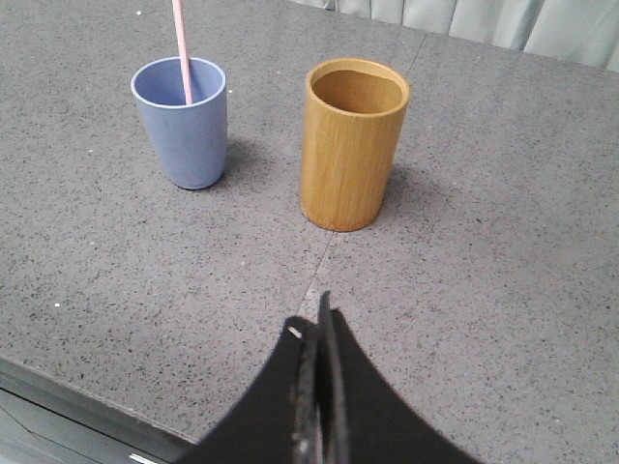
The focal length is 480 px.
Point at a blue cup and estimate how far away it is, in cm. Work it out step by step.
Position in the image: (188, 134)
Opposite edges: (177, 57), (181, 187)
Size in pixels = sqrt((181 - 177)^2 + (187 - 57)^2) = 130 px
Actual size: about 11.9 cm
Distance = focal length * actual size / size in pixels = 480 * 11.9 / 130 = 43.9 cm
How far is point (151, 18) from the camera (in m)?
0.70
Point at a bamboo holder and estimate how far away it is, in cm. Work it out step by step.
Position in the image: (358, 99)
Opposite edges: (349, 230), (359, 59)
Size in pixels = sqrt((359 - 349)^2 + (230 - 59)^2) = 171 px
Actual size: about 14.9 cm
Distance = focal length * actual size / size in pixels = 480 * 14.9 / 171 = 41.8 cm
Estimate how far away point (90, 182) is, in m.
0.47
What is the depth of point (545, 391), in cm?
34.8
